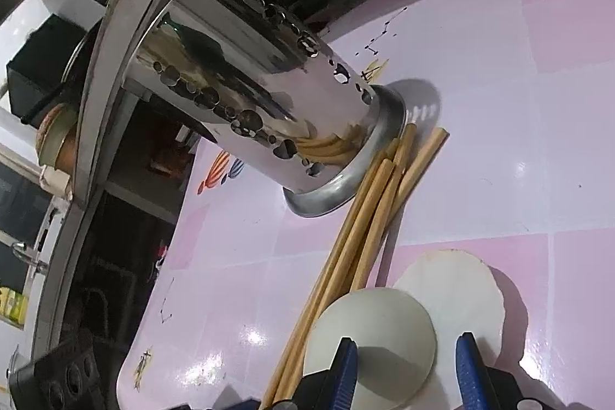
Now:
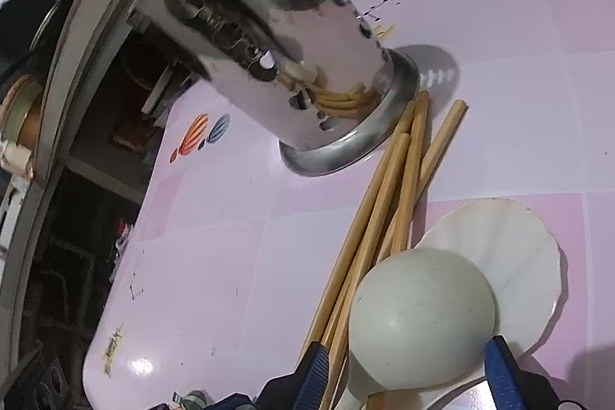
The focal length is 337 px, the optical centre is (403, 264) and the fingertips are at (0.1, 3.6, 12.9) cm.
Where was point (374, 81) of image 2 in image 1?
[361, 122]
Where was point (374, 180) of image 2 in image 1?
[345, 228]
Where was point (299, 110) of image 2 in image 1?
[286, 159]
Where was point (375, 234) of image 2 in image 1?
[339, 278]
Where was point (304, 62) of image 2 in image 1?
[295, 116]
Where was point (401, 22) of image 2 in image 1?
[394, 56]
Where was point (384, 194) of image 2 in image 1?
[350, 241]
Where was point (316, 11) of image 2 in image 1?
[301, 69]
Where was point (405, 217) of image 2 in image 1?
[371, 261]
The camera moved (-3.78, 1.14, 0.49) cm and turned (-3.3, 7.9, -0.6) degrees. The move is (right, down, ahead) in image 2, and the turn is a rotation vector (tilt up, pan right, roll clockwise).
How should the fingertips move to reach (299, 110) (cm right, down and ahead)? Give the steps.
In image 1: (286, 159)
Lens distortion: large, but it has little effect on this depth
Without the rotation = (286, 159) rotated by (3.3, -7.9, 0.6) degrees = (229, 128)
Shift in x = 229 − 299 = -70 px
Pixels from centre = 229 − 403 = -174 px
Depth = (focal length × move right − pixels from centre × move ahead) ÷ shift = (337 × (-3.78) − (-174) × 0.49) ÷ (-70) = (-1273.86 − (-85.26)) ÷ (-70) = -1188.6 ÷ (-70) = 17.0 cm
Right of the camera ≈ -5.9 cm
Down from the camera ≈ -8.8 cm
Offset = (right, down, depth) − fingertips = (-5.9, -8.8, 17.0) − (0.1, 3.6, 12.9) = (-6.0, -12.4, 4.1) cm
Between the fingers? no
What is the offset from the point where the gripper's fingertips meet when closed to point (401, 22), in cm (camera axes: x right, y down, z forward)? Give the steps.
In image 1: (394, 56)
Lens distortion: large, but it has little effect on this depth
Without the rotation = (394, 56) rotated by (3.3, -7.9, 0.6) degrees = (348, 25)
Shift in x = 348 − 401 = -53 px
Pixels from centre = 348 − 403 = -55 px
Depth = (focal length × move right − pixels from centre × move ahead) ÷ shift = (337 × (-3.78) − (-55) × 0.49) ÷ (-53) = (-1273.86 − (-26.95)) ÷ (-53) = -1246.91 ÷ (-53) = 23.5 cm
Right of the camera ≈ -0.2 cm
Down from the camera ≈ -20.8 cm
Offset = (right, down, depth) − fingertips = (-0.2, -20.8, 23.5) − (0.1, 3.6, 12.9) = (-0.3, -24.4, 10.6) cm
Between the fingers? no
